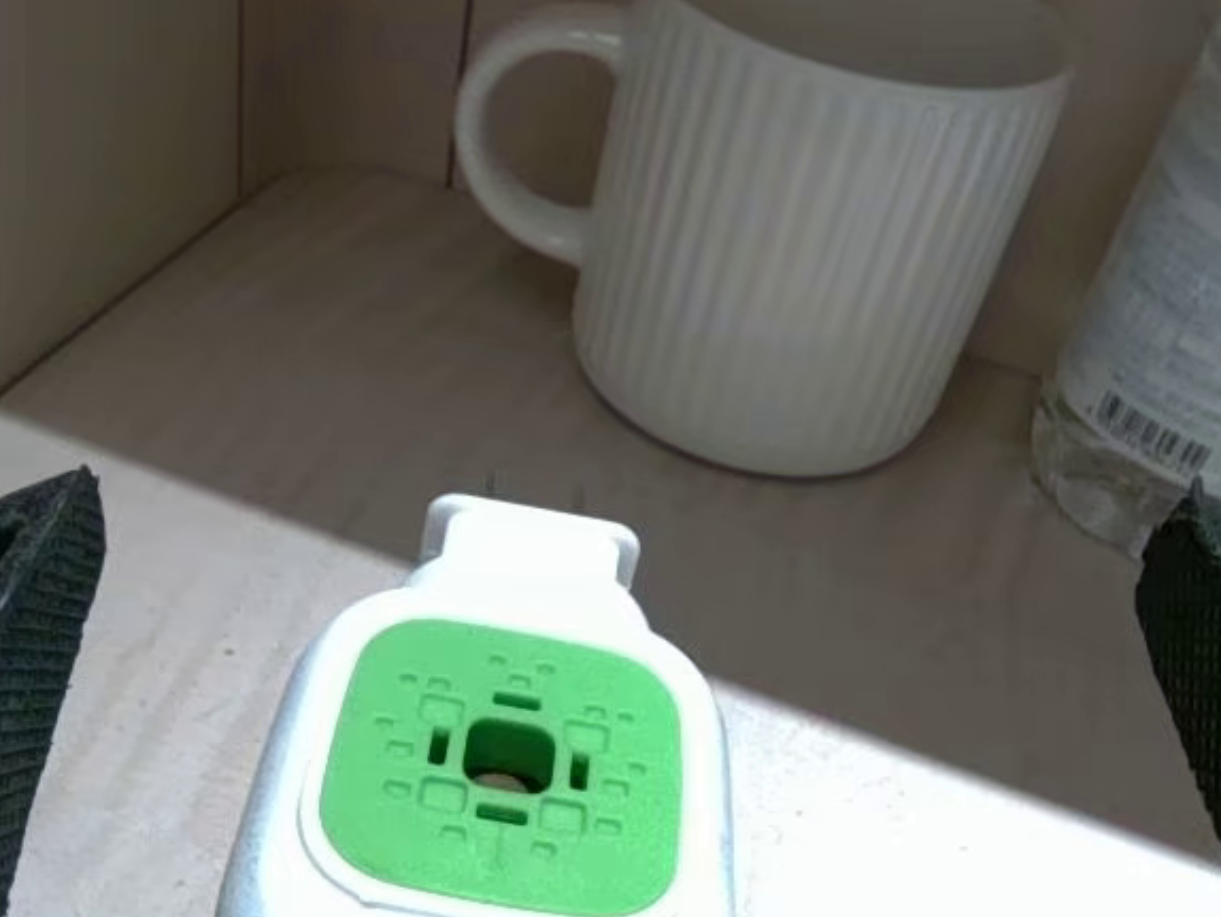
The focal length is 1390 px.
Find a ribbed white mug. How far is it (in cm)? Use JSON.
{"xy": [800, 137], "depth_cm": 25.6}
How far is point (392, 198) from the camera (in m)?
0.378
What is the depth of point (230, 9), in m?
0.328
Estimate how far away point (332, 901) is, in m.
0.123
